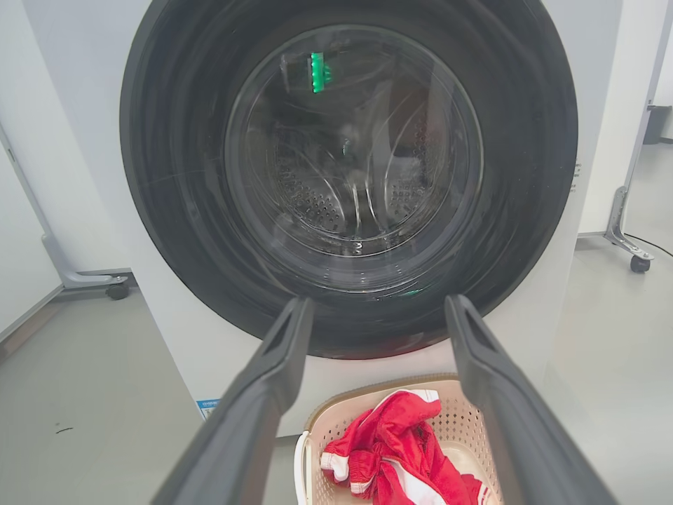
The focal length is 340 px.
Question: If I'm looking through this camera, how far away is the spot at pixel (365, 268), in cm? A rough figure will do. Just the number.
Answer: 46

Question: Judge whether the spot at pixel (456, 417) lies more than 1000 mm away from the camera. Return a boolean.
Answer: False

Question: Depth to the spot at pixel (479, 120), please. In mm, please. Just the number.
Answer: 364

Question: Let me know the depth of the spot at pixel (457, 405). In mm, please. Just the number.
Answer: 448

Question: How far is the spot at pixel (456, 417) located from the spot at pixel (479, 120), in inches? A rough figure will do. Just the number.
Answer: 15

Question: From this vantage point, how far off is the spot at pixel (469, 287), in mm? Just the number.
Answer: 417

